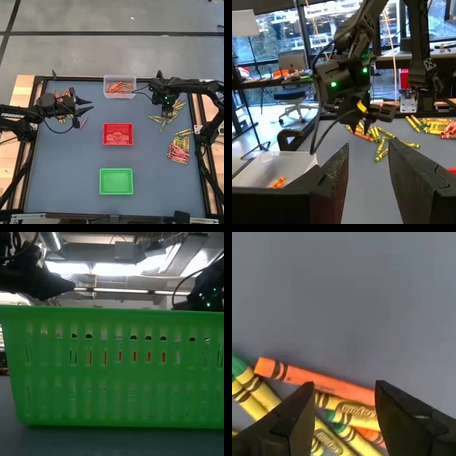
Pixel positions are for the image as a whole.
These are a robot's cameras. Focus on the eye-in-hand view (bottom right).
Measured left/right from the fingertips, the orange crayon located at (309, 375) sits 1.7 centimetres to the left.
